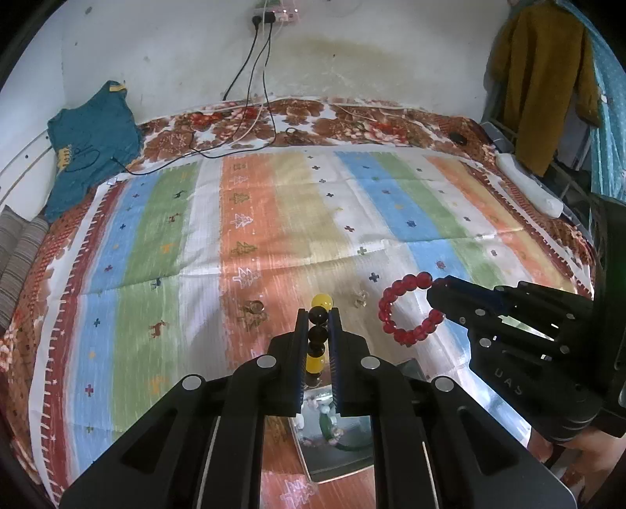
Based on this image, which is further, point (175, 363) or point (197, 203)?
point (197, 203)

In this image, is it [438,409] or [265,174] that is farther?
[265,174]

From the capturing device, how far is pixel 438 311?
0.517 ft

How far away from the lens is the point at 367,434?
21.4 centimetres

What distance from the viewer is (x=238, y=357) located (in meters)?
0.261

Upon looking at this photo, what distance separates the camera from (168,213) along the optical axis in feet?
1.380

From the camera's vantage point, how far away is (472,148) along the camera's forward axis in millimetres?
841

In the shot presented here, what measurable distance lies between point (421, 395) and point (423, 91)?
1.243 m

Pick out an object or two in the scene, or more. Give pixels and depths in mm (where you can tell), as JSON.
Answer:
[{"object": "red bracelet", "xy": [409, 309]}, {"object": "striped bedspread", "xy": [274, 219], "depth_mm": 436}]

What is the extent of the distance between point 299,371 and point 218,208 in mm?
431

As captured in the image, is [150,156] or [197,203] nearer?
[197,203]

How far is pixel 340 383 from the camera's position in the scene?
7.1cm

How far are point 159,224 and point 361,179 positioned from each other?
46.9 cm

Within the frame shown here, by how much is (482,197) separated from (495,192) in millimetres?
138

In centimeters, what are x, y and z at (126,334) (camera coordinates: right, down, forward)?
(-27.2, 10.9, 25.0)

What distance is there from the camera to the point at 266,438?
0.655 ft

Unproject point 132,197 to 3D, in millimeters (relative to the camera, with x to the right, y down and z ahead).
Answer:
(-457, -149, 449)

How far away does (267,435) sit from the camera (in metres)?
0.202
